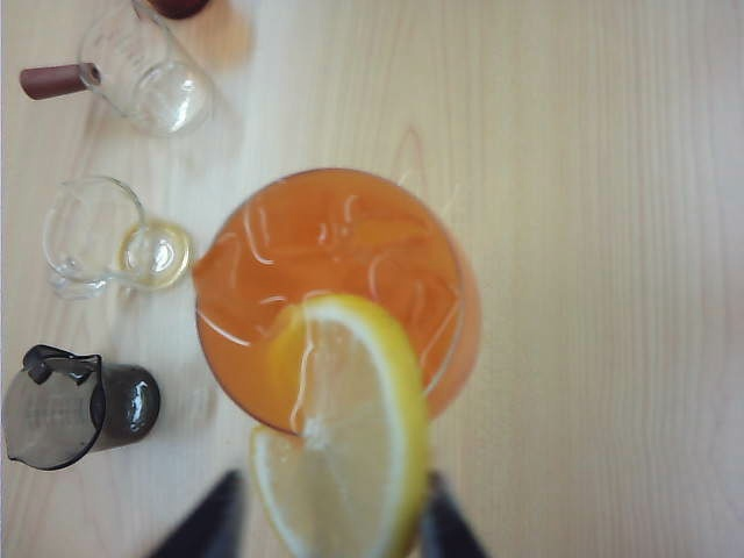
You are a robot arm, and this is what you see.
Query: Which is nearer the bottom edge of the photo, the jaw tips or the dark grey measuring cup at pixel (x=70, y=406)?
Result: the jaw tips
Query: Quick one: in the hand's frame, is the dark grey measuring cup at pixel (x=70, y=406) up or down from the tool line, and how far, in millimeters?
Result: down: 132 mm
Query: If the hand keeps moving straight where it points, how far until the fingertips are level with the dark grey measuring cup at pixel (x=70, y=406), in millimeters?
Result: 165 mm
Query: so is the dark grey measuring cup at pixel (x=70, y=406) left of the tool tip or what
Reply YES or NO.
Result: YES
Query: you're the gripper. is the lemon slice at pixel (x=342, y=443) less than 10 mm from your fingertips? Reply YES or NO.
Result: NO
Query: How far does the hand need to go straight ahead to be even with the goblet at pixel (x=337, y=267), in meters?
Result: 0.041 m
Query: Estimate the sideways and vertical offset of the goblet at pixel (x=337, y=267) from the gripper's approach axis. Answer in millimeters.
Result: left: 1 mm, up: 24 mm
